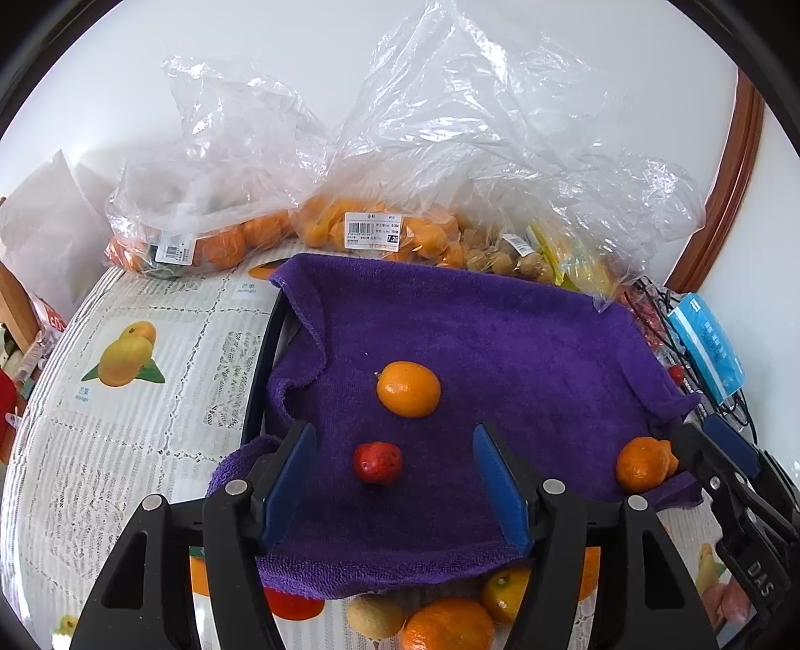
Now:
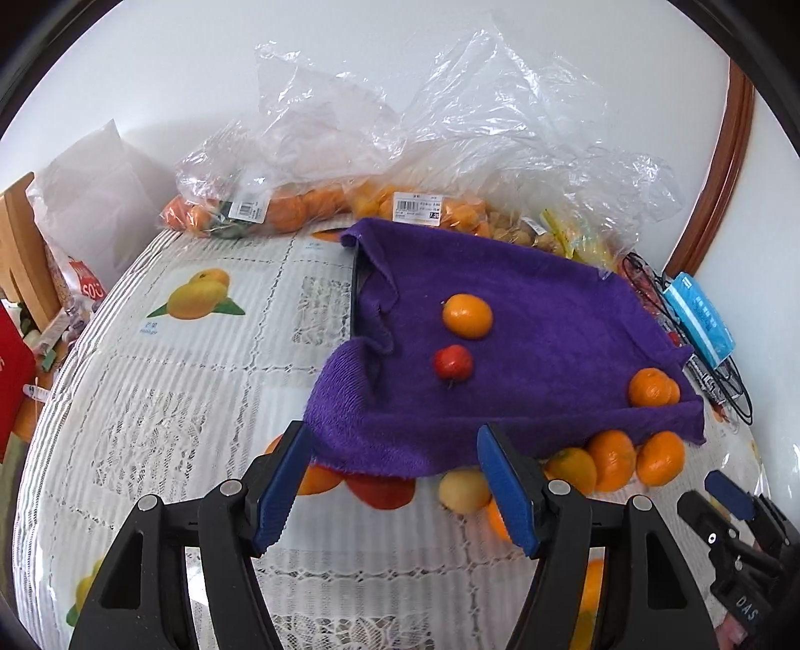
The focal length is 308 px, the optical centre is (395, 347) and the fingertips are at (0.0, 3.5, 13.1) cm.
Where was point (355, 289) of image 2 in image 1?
[270, 358]
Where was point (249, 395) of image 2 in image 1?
[162, 484]
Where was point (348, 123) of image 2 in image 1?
[268, 140]
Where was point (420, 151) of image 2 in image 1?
[360, 166]
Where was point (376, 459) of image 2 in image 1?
[274, 581]
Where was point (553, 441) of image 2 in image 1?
[498, 564]
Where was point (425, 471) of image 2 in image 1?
[332, 597]
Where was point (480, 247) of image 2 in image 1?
[443, 282]
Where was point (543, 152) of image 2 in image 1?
[516, 161]
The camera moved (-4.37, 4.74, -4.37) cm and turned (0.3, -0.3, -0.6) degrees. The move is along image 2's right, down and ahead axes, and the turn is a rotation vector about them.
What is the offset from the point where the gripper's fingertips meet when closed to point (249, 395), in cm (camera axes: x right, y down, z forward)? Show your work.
In image 1: (162, 484)
Lens distortion: too large to triangulate
Depth by eye ≈ 16.6 cm
Right of the camera ≈ -8.6 cm
Down from the camera ≈ 2.9 cm
From the fingertips = (right, down, depth) - fingertips = (-8.6, 2.9, 16.6) - (0.0, 3.5, 13.1) = (-8.6, -0.6, 3.5) cm
If I closed now, would that point be between the fingertips? no
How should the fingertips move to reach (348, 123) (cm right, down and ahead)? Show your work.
In image 1: (268, 140)
Lens distortion: too large to triangulate
Depth by eye ≈ 19.6 cm
Right of the camera ≈ -3.7 cm
Down from the camera ≈ -17.8 cm
From the fingertips = (right, down, depth) - fingertips = (-3.7, -17.8, 19.6) - (0.0, 3.5, 13.1) = (-3.7, -21.3, 6.5) cm
If I closed now, would that point be between the fingertips? no
